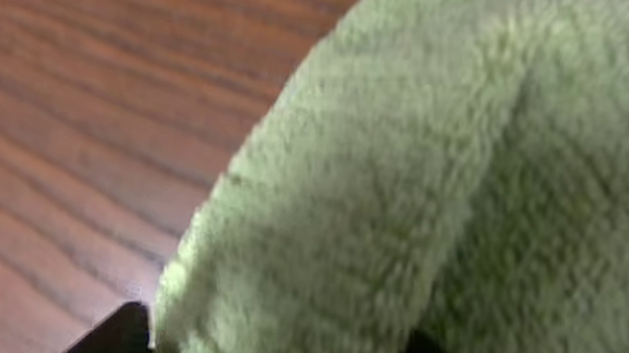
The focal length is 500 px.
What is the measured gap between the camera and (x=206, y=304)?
86mm

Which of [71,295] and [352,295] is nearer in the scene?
[352,295]

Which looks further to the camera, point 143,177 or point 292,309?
point 143,177

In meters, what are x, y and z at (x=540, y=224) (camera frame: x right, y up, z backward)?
(0.040, -0.009, -0.095)

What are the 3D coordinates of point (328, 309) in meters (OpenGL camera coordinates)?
(0.002, -0.021, -0.081)

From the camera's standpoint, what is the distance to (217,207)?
0.10 meters

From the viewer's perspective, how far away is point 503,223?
0.310 feet

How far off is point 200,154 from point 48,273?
6.1 cm

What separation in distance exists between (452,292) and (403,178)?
0.080 ft

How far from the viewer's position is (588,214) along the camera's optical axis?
9.4cm

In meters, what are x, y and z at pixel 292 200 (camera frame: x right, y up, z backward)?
(-0.004, -0.004, -0.089)

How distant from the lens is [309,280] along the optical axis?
83 mm

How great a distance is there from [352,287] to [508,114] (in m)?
0.04

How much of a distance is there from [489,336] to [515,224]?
0.02 meters

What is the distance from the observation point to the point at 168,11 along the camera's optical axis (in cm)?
12.6

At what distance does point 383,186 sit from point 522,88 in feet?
0.10

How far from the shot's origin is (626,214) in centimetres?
9.4

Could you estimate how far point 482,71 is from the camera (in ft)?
0.30

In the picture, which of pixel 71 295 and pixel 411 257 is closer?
pixel 411 257

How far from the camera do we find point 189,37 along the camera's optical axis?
0.413ft
